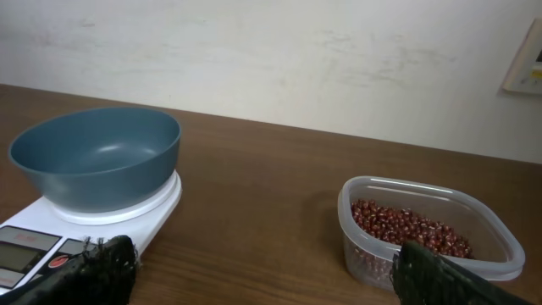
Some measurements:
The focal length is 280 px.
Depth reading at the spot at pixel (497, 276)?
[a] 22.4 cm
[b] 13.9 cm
[a]
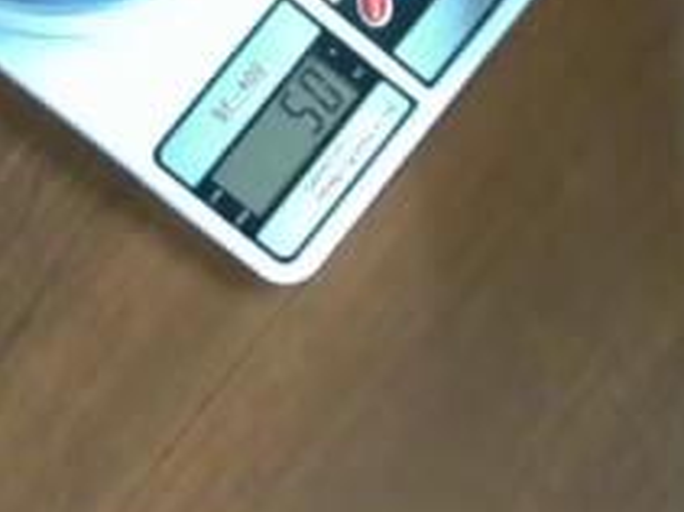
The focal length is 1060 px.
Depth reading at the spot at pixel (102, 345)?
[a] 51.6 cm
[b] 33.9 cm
[b]
